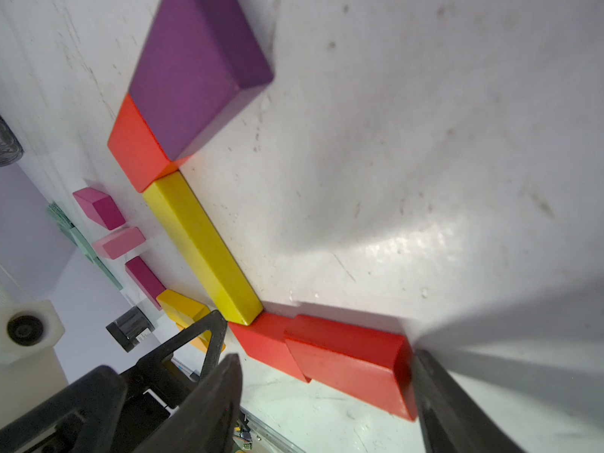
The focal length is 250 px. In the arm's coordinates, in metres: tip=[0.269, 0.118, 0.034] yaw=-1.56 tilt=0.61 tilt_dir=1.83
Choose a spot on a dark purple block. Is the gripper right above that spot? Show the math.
Dark purple block: pixel (204, 70)
Where the gripper would land: (346, 334)
Gap right in the picture ≈ -0.044 m
Gap up in the picture ≈ 0.088 m
Picture right, in the arm's axes = (cos(yaw), sin(yaw)) = (cos(-1.56), sin(-1.56)) = (0.011, -1.000)
Picture up, in the arm's axes = (-sin(yaw), cos(yaw)) = (1.000, 0.011)
Move = gap right * picture right + gap up * picture up = -0.044 * (0.011, -1.000) + 0.088 * (1.000, 0.011) = (0.088, 0.045) m
Target = tip + move = (0.269, 0.118) + (0.088, 0.045) = (0.357, 0.163) m
Distance to move = sqrt(0.088^2 + 0.045^2) = 0.099 m
Lined up (within 0.02 m)? 0.099 >= 0.02, so no
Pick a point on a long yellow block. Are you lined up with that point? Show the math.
Long yellow block: pixel (173, 203)
Where the gripper would land: (346, 334)
Gap right in the picture ≈ -0.100 m
Gap up in the picture ≈ 0.029 m
Picture right, in the arm's axes = (cos(yaw), sin(yaw)) = (cos(-1.56), sin(-1.56)) = (0.011, -1.000)
Picture up, in the arm's axes = (-sin(yaw), cos(yaw)) = (1.000, 0.011)
Move = gap right * picture right + gap up * picture up = -0.100 * (0.011, -1.000) + 0.029 * (1.000, 0.011) = (0.028, 0.100) m
Target = tip + move = (0.269, 0.118) + (0.028, 0.100) = (0.297, 0.218) m
Distance to move = sqrt(0.028^2 + 0.100^2) = 0.104 m
Lined up (within 0.02 m)? 0.104 >= 0.02, so no
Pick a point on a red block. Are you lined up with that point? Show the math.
Red block: pixel (357, 359)
Where the gripper would land: (346, 334)
Gap right in the picture ≈ 0.008 m
Gap up in the picture ≈ -0.001 m
Picture right, in the arm's axes = (cos(yaw), sin(yaw)) = (cos(-1.56), sin(-1.56)) = (0.011, -1.000)
Picture up, in the arm's axes = (-sin(yaw), cos(yaw)) = (1.000, 0.011)
Move = gap right * picture right + gap up * picture up = 0.008 * (0.011, -1.000) + (-0.001) * (1.000, 0.011) = (-0.001, -0.008) m
Target = tip + move = (0.269, 0.118) + (-0.001, -0.008) = (0.268, 0.110) m
Distance to move = sqrt((-0.001)^2 + (-0.008)^2) = 0.008 m
Lined up (within 0.02 m)? 0.008 < 0.02, so yes
